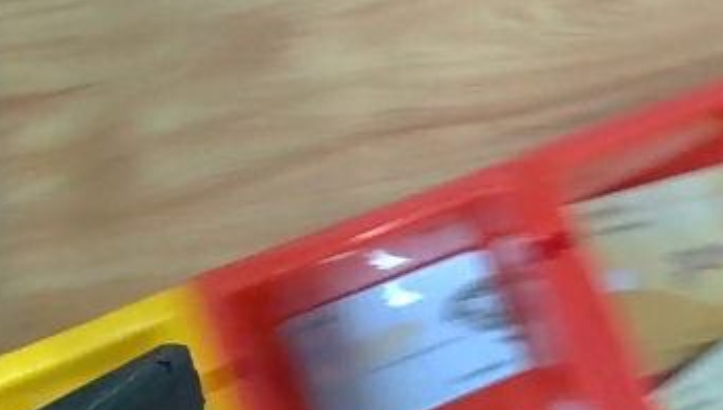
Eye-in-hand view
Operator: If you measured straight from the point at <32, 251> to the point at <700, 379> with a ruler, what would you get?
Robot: The distance is about 28.3 cm.
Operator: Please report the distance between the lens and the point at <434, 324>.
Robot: I'd say 37.0 cm.
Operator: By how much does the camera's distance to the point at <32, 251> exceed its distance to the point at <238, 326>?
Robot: 8.8 cm farther.
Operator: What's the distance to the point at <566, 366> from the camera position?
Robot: Estimated at 30.3 cm.
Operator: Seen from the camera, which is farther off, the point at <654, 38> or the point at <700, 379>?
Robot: I think the point at <654, 38>.
